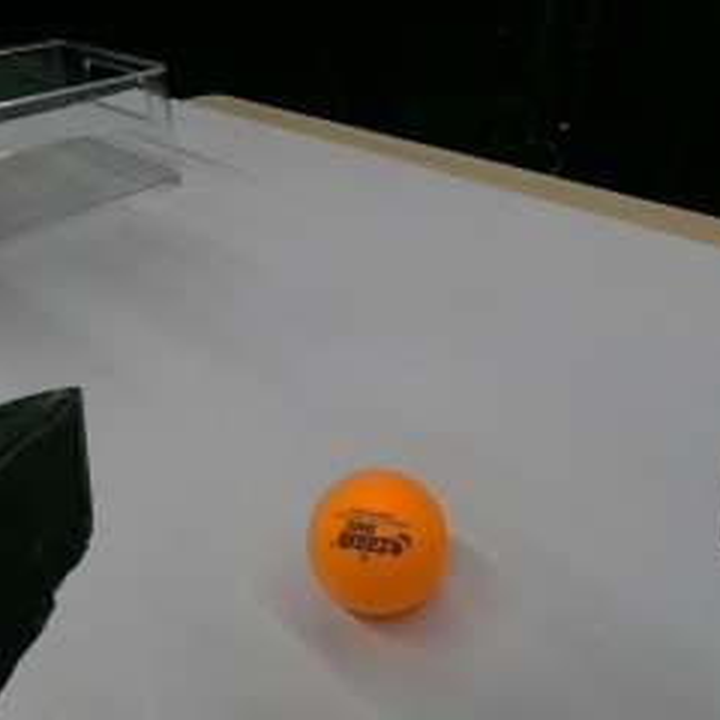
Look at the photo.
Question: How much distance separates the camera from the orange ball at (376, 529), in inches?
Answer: 6.6 in.

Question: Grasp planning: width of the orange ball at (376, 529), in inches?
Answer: 1.5 in.

